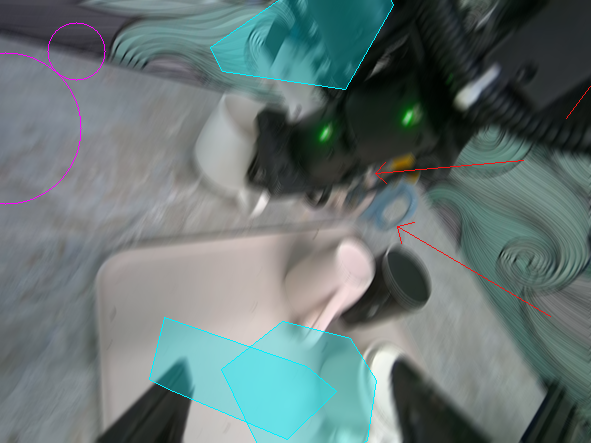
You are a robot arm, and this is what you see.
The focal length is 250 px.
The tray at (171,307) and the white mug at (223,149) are 170 millimeters apart.
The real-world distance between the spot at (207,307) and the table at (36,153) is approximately 250 millimeters.
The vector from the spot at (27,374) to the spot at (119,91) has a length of 350 millimeters.
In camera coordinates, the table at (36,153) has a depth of 272 millimeters.
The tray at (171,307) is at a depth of 258 millimeters.
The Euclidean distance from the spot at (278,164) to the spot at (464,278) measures 572 millimeters.
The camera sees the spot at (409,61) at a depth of 144 millimeters.
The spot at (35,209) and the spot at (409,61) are 351 millimeters apart.
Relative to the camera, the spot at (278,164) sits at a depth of 205 millimeters.
